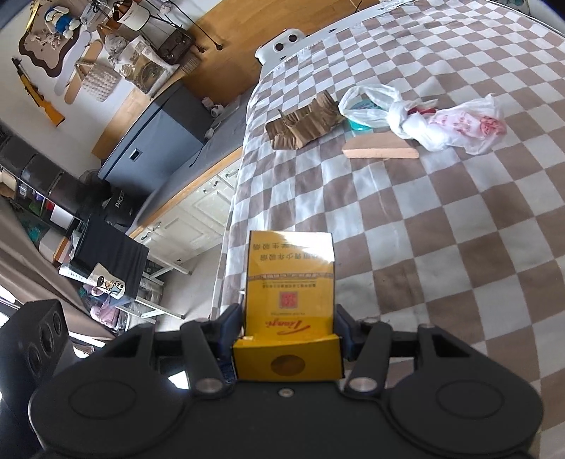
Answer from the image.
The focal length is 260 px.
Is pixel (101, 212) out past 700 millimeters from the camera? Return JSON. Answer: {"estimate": true}
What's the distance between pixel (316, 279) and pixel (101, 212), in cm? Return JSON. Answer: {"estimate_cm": 173.6}
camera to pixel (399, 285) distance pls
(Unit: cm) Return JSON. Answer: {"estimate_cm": 18.9}
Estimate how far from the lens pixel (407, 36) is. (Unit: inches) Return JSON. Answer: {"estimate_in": 13.5}
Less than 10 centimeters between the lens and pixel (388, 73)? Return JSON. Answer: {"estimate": false}
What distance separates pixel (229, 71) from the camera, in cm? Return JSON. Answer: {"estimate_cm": 123.0}
